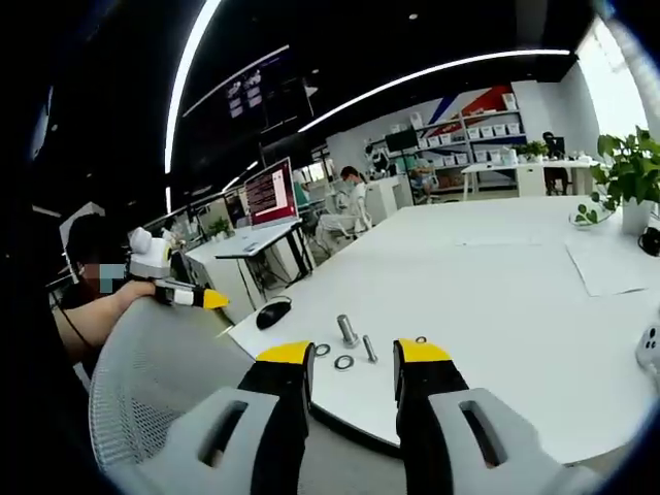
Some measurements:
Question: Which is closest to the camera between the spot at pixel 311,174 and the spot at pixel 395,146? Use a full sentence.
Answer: Of the spot at pixel 311,174 and the spot at pixel 395,146, nearest the camera position is the spot at pixel 395,146.

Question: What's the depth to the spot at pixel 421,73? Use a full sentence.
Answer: From the viewpoint of this photo, the spot at pixel 421,73 is 10.6 ft away.

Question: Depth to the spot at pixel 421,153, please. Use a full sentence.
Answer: In camera coordinates, the spot at pixel 421,153 has a depth of 16.5 ft.

